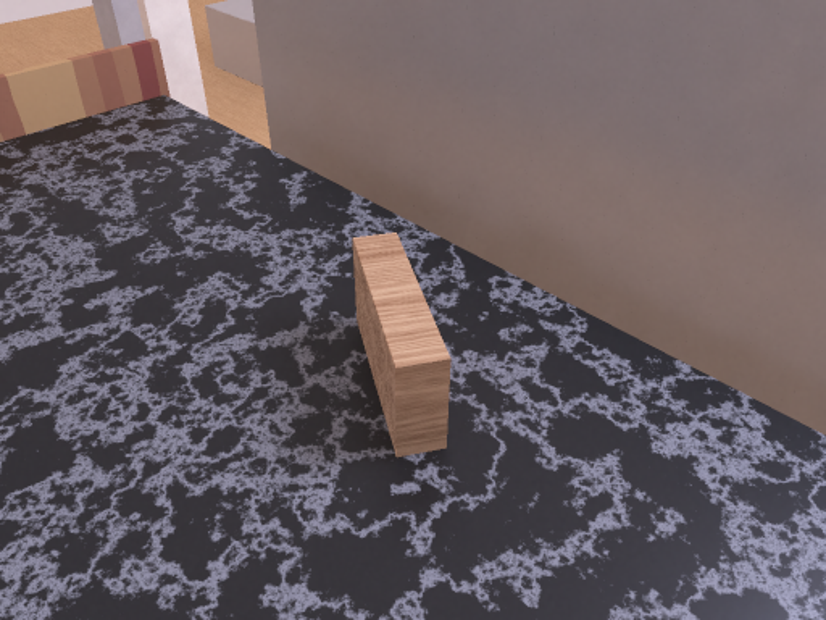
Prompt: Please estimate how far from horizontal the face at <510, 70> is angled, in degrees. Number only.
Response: 90

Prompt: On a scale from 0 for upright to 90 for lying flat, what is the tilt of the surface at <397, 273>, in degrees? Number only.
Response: 90

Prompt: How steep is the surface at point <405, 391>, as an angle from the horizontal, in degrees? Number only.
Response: 90

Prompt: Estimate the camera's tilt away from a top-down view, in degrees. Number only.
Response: 52

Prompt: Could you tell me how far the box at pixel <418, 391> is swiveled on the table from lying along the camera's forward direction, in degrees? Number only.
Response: 14

